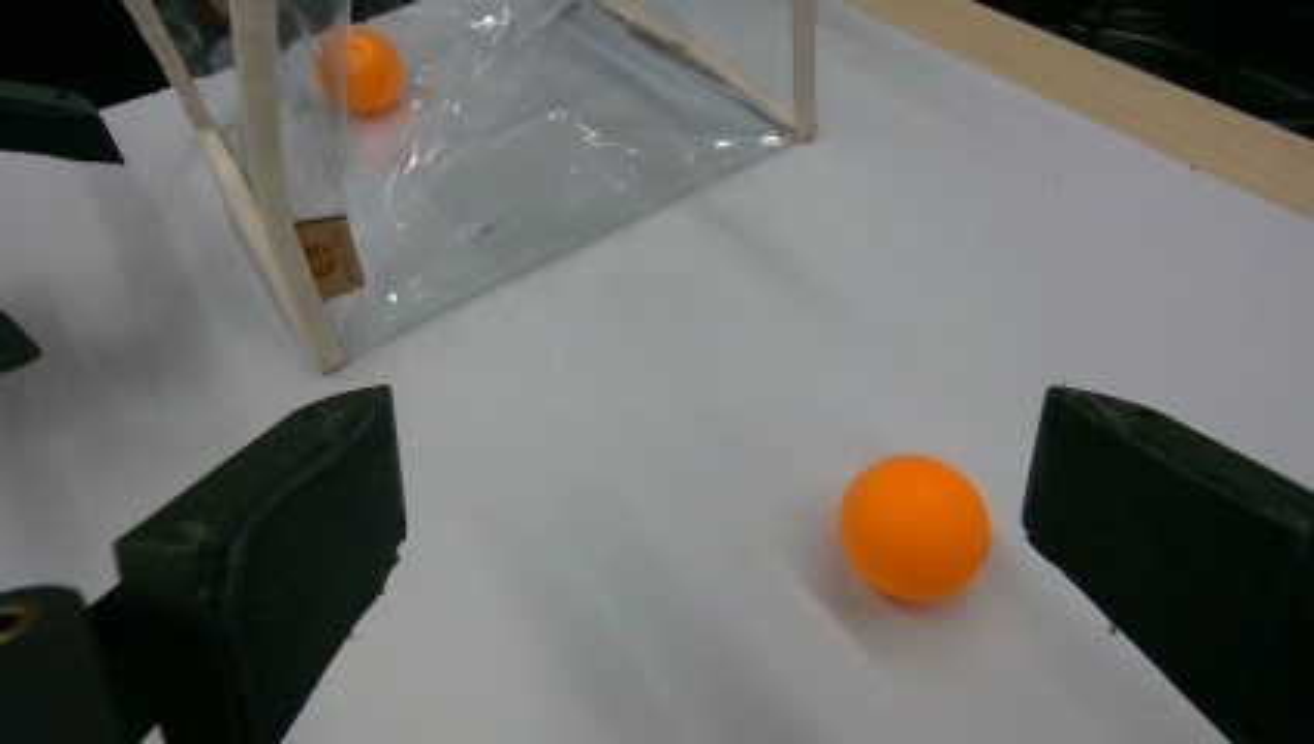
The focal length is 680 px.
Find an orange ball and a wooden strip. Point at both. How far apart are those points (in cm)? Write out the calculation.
Orange ball: at (915, 519), depth ≈ 17.3 cm
Wooden strip: at (1234, 147), depth ≈ 33.9 cm
Difference across the image ≈ 27.2 cm
Depth difference = 33.9 - 17.3 = 16.6 cm
Total distance = √(difference across the image² + depth difference²) = √(27.2² + 16.6²) = 31.9 cm
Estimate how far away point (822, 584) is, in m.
0.200
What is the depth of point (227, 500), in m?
0.060
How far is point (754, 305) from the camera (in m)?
0.267
